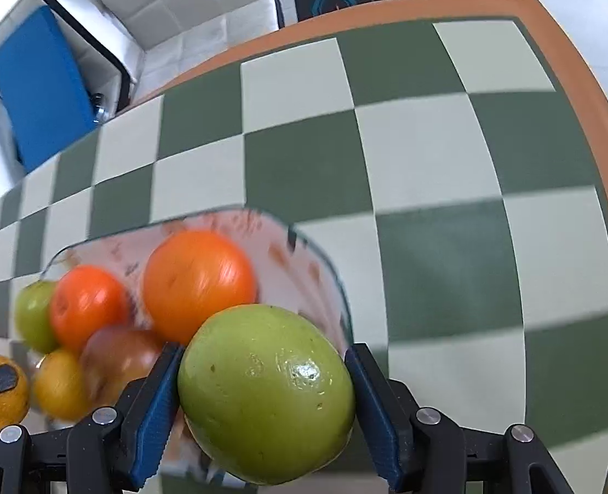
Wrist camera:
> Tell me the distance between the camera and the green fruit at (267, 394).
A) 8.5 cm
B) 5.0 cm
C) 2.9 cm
A) 8.5 cm
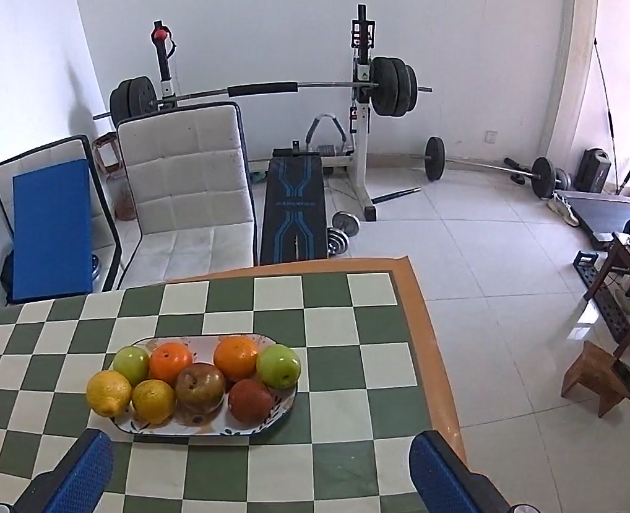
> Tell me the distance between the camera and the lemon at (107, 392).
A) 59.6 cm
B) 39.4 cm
B) 39.4 cm
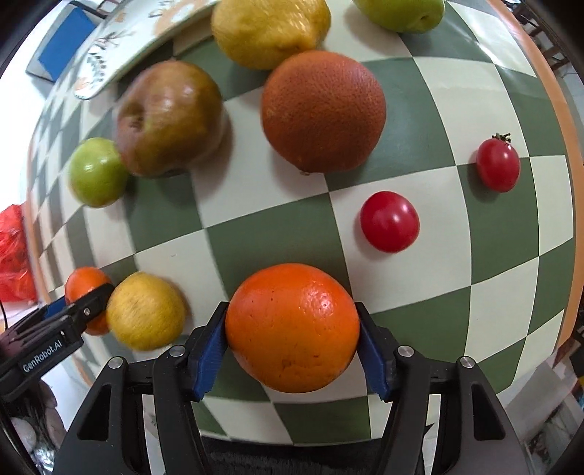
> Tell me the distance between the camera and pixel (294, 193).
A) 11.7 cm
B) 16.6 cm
A) 11.7 cm
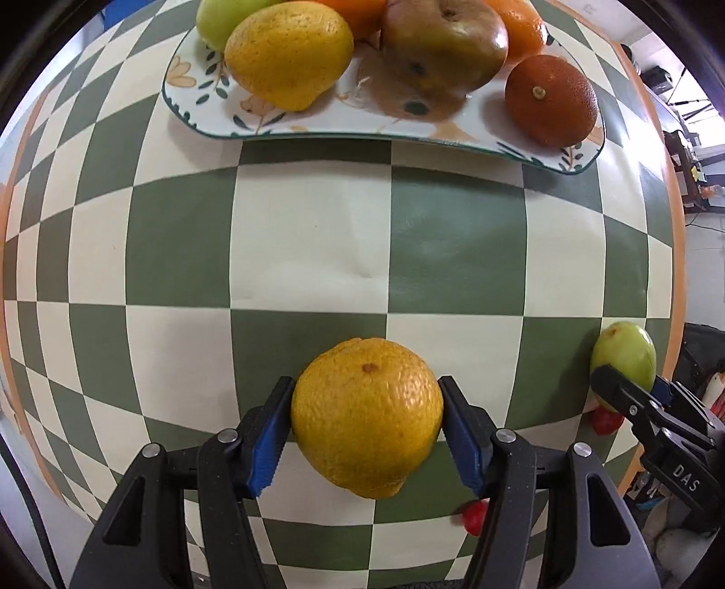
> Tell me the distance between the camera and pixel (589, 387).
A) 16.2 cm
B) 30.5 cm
A) 16.2 cm
